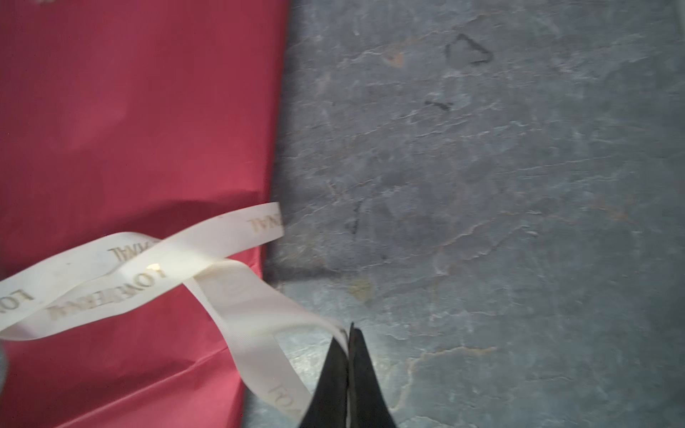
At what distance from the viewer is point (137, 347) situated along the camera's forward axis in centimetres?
16.0

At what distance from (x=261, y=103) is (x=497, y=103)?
0.22m

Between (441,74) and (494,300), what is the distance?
20.8 centimetres

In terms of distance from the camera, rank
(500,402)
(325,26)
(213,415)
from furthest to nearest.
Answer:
(325,26)
(500,402)
(213,415)

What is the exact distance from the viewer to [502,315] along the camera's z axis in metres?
0.21

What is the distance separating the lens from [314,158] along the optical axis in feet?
0.74

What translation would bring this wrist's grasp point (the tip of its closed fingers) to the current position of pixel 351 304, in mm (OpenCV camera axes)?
(6, 31, 118)

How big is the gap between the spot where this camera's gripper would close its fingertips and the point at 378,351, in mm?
135

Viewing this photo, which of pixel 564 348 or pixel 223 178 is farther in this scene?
pixel 564 348

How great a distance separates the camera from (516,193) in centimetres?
22.9

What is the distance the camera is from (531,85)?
24.3cm

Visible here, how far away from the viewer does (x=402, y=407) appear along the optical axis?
0.667ft

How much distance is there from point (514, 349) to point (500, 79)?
0.24 m

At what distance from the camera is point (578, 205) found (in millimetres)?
229

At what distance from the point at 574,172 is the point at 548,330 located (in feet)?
0.47

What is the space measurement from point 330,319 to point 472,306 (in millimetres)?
127

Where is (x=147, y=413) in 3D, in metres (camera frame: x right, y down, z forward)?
(-0.129, 0.126, 0.155)

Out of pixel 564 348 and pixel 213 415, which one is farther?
pixel 564 348

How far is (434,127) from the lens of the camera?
0.23 metres

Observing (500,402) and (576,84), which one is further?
(576,84)

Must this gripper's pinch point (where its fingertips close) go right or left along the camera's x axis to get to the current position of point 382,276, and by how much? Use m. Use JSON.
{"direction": "right", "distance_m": 0.034}

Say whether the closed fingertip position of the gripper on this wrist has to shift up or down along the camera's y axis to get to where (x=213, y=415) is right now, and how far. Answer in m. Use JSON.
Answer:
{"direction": "down", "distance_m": 0.083}

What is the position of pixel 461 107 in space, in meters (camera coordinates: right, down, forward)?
(0.114, -0.091, 0.238)

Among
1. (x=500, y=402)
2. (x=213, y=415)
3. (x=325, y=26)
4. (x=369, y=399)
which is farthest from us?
(x=325, y=26)

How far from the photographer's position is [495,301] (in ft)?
0.71

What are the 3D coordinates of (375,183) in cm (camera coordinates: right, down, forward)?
(2.8, -2.0, 22.6)

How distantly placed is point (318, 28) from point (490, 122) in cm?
19.3
